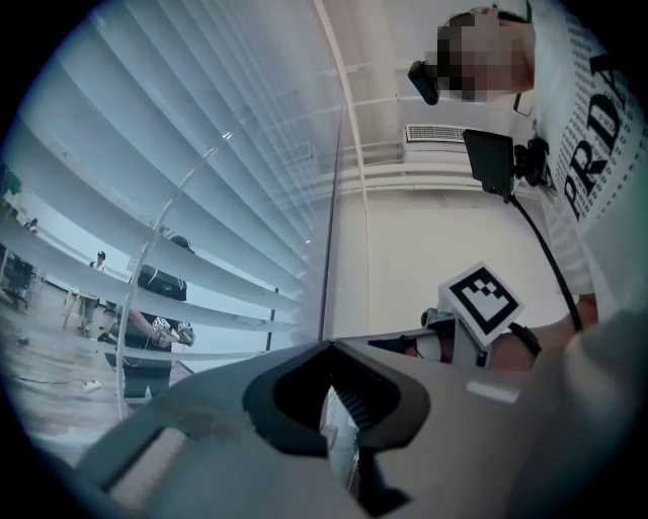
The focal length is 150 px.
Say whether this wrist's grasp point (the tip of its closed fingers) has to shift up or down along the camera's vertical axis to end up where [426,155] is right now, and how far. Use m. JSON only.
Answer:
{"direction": "up", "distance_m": 1.302}

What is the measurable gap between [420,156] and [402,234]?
984mm

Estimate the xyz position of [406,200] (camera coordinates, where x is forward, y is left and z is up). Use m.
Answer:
(1.962, -1.158, 0.859)

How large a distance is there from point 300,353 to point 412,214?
222.9 cm

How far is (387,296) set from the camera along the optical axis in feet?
4.943

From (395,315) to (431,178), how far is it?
5.659 feet

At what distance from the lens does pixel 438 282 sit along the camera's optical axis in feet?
4.691

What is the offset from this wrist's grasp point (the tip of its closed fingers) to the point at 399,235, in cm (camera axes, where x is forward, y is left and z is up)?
(164.9, -89.7, 35.3)

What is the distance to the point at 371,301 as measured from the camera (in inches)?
59.87

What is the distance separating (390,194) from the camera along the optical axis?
207.3 cm

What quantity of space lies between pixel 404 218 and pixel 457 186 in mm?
938

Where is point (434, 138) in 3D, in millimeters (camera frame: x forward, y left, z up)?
(1242, -1243, 1389)

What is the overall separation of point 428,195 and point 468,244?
0.919 metres

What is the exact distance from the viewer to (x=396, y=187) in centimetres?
169.1

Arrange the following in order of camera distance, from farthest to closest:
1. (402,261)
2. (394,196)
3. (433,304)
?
(394,196) → (402,261) → (433,304)

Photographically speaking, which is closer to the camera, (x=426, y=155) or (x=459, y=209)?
(x=426, y=155)

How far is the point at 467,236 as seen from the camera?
151.6 cm

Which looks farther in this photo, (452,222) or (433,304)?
(452,222)

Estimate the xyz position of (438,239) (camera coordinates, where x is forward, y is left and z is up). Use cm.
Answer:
(161.3, -138.3, 24.9)

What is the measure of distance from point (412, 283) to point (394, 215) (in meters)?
0.932

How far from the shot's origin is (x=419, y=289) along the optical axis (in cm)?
145.7

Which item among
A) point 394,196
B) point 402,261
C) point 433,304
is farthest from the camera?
point 394,196

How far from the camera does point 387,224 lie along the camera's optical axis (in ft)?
6.090

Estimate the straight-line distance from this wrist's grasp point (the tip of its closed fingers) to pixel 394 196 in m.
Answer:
2.390

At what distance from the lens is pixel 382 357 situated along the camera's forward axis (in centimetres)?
6.4
